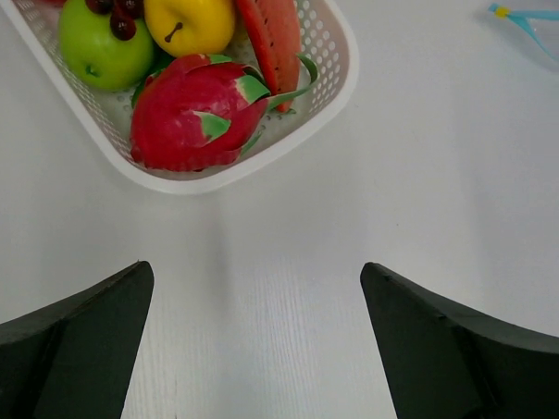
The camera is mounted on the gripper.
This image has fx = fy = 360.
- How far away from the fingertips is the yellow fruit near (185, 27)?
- 23.7 cm
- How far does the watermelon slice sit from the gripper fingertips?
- 24.7 cm
